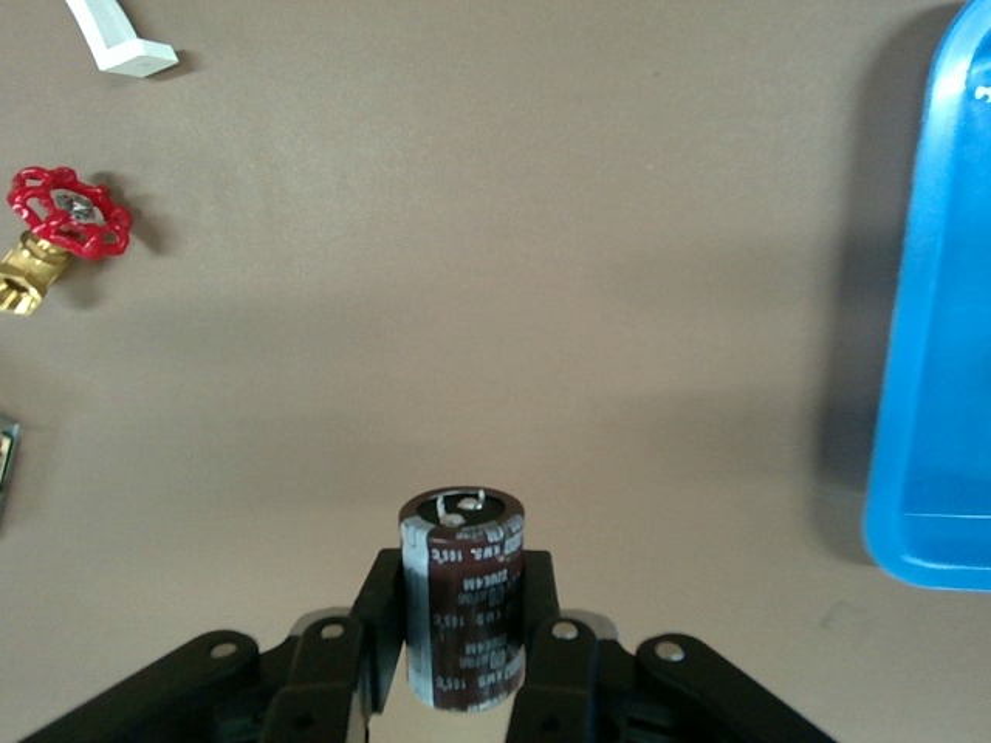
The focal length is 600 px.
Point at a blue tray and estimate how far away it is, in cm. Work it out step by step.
Location: (929, 389)
Endpoints: (926, 87), (926, 587)
Apparent size = 587 - 87 = 500 px
Real size ~ 22.5 cm
Depth = focal length * real size / apparent size = 600 * 22.5 / 500 = 27.0 cm
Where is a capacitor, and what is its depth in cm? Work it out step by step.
Location: (462, 595)
Endpoints: (461, 486), (464, 711)
Apparent size = sqrt((464 - 461)**2 + (711 - 486)**2) = 225 px
Real size ~ 5.2 cm
Depth = focal length * real size / apparent size = 600 * 5.2 / 225 = 13.9 cm
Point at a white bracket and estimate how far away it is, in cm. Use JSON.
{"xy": [123, 44], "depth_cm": 26.9}
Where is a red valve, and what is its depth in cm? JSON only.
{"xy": [67, 217], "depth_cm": 27.8}
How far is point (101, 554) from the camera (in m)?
0.38
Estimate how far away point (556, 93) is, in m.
0.28
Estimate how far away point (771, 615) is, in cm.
33.6
